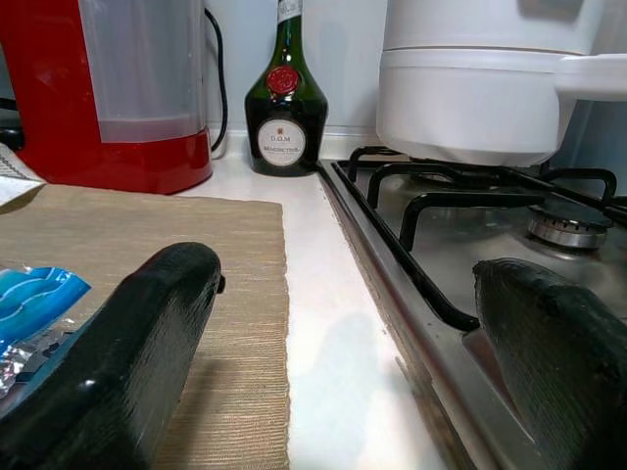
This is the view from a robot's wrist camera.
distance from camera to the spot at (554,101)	32.9 centimeters
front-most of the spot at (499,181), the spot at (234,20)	The spot at (499,181)
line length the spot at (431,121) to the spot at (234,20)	30.2 centimeters
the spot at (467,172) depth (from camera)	36.9 centimeters
